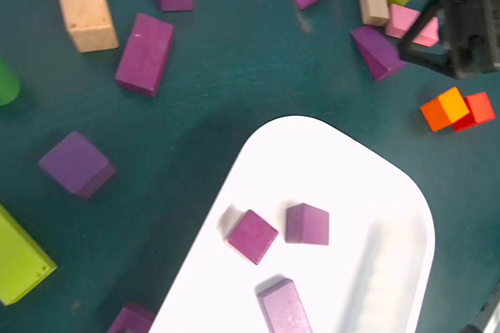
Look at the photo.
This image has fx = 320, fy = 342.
Query: Sweeping your eyes across the image from right to left, which do you reach first, the purple cube at (77, 165) or the small dark purple matte brick at (308, 220)?
Result: the small dark purple matte brick
Query: A person facing the same way as the camera: which side of the small dark purple matte brick at (308, 220) is the purple cube at (77, 165) on for them, left or right?
Result: left
